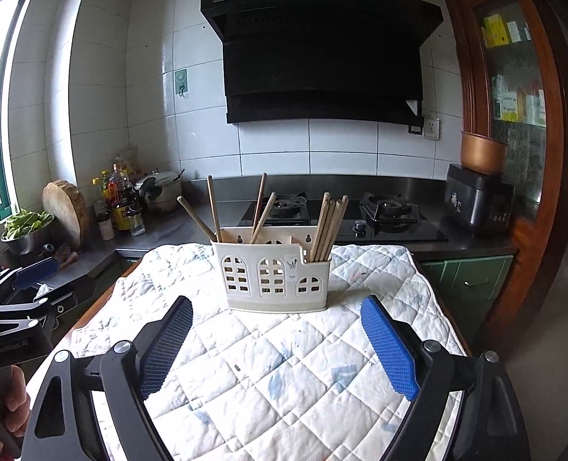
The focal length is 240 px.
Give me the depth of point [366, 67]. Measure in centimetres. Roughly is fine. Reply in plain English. 80 cm or so.
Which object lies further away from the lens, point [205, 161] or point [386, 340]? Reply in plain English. It's point [205, 161].
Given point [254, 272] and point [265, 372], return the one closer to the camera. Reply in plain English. Looks like point [265, 372].
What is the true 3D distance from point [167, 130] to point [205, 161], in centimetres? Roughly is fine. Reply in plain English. 28 cm or so.
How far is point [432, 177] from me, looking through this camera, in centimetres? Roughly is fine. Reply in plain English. That's 106 cm.
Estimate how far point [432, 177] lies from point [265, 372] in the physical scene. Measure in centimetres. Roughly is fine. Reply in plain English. About 121 cm, straight-line.
